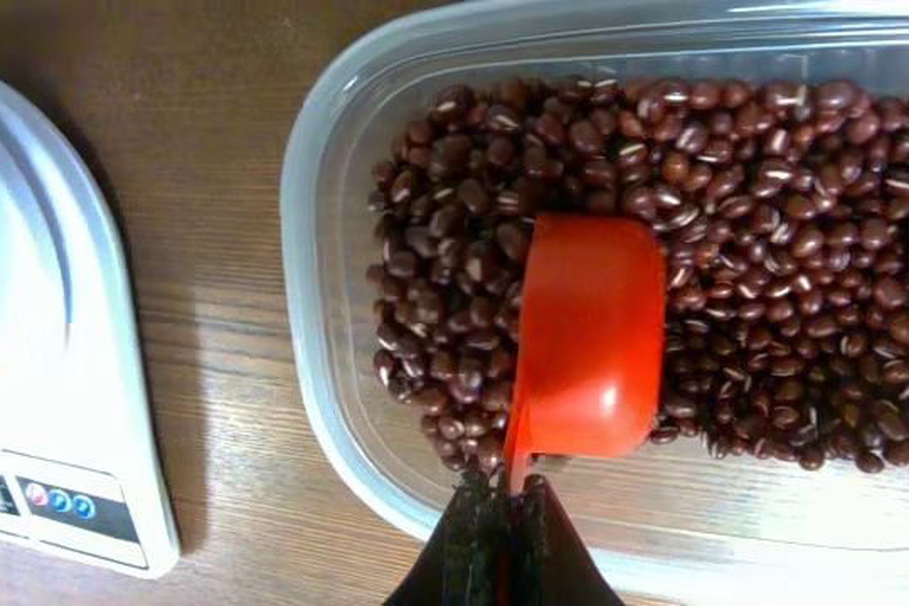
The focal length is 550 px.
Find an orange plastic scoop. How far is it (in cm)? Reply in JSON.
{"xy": [591, 334], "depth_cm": 10.6}
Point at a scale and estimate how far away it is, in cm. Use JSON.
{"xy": [74, 502], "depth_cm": 24.6}
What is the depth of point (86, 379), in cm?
21.9
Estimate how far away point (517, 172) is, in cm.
12.1
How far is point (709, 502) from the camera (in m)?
0.19
